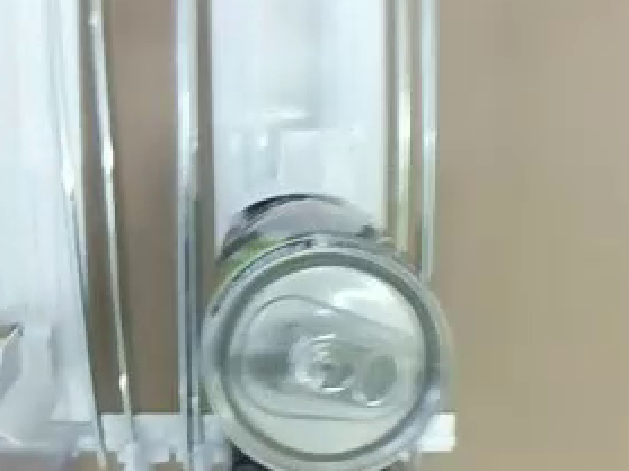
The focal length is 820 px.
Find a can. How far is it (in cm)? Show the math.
Position in the image: (325, 332)
Edges: (202, 328), (447, 347)
Apparent size = √((447 − 202)² + (347 − 328)²) = 246 px
Actual size ≈ 5.4 cm
Depth = focal length × actual size ÷ apparent size = 820 × 5.4 ÷ 246 = 18.0 cm
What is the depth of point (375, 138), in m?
0.30
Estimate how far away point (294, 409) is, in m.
0.18
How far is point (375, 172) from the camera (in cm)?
30.7
